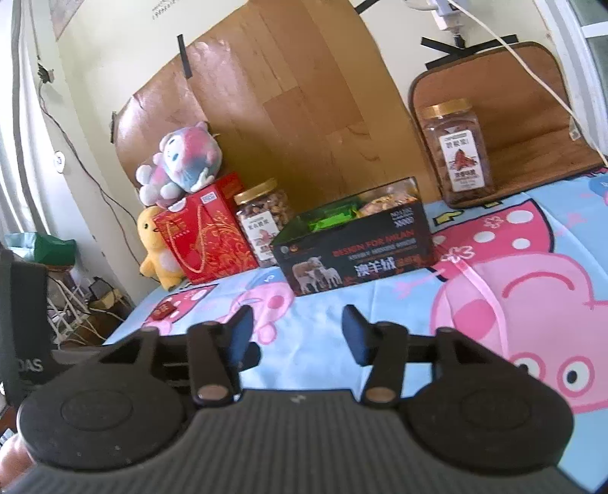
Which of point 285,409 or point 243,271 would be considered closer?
point 285,409

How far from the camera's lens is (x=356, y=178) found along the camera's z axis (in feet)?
1.863

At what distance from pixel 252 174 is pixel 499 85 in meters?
0.567

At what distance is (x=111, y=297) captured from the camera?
2.342 ft

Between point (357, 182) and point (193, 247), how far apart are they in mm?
380

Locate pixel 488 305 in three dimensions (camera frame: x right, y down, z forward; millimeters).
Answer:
(173, 56, 208)

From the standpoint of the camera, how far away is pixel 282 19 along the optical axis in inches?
17.34

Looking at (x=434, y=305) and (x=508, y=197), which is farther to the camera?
(x=508, y=197)

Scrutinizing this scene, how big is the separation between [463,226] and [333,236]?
0.190 metres

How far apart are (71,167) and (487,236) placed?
106.1 centimetres

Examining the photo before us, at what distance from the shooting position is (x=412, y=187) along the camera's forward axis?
37.4 centimetres

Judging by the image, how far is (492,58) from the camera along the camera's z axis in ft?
1.137

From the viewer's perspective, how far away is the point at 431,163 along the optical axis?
0.504 metres

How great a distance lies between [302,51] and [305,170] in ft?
0.842

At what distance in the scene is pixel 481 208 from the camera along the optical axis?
36.2 centimetres

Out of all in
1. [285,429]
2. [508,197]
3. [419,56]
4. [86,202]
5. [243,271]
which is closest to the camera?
[285,429]

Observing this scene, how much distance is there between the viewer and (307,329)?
1.027 feet

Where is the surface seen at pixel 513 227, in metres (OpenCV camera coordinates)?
(0.273, -0.021, 0.280)

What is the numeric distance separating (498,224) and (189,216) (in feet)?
1.812

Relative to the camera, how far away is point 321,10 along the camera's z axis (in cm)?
41.4

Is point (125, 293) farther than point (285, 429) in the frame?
Yes

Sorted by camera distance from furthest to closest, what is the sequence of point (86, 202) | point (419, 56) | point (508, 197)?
1. point (86, 202)
2. point (419, 56)
3. point (508, 197)

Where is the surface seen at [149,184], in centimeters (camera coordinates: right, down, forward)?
(-33.3, -13.5, 57.4)
